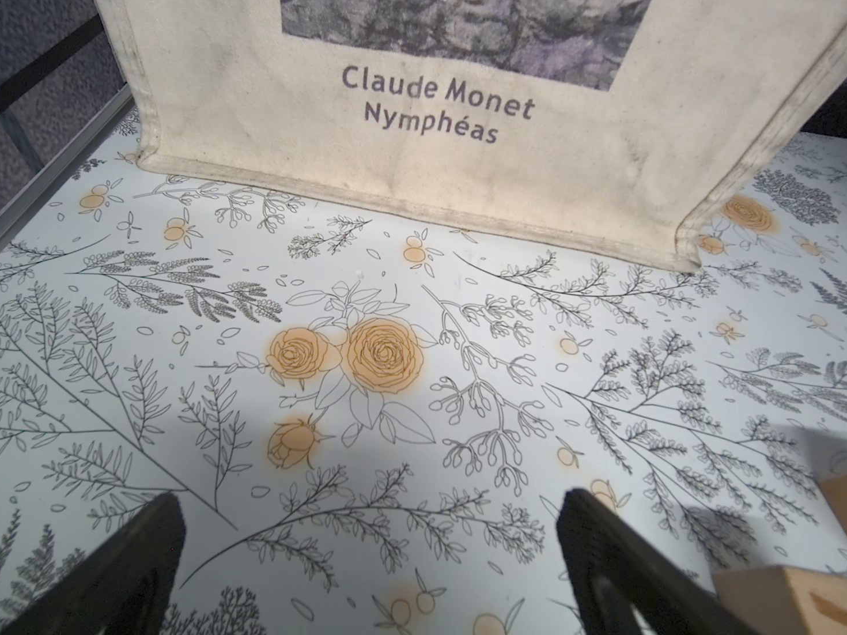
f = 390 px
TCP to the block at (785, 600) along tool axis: 0.5 cm
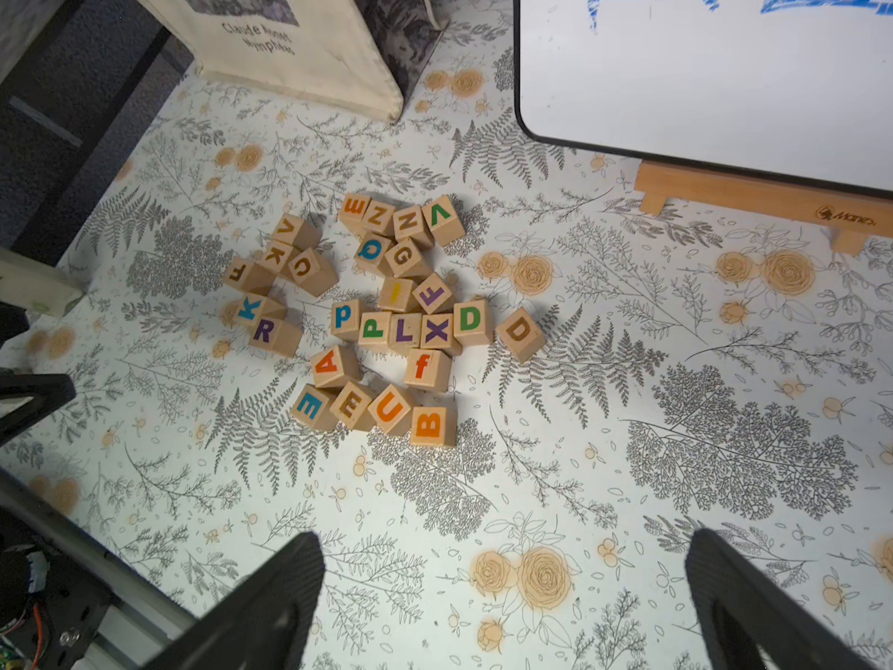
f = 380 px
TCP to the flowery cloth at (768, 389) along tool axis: 18.2 cm
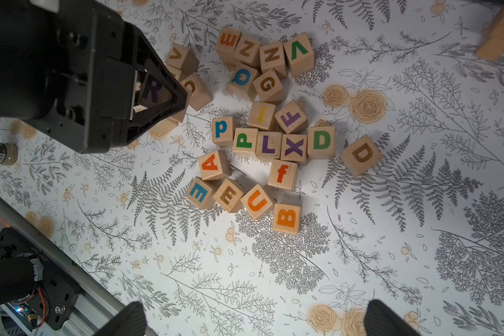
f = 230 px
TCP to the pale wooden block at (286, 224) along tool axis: 14.4 cm
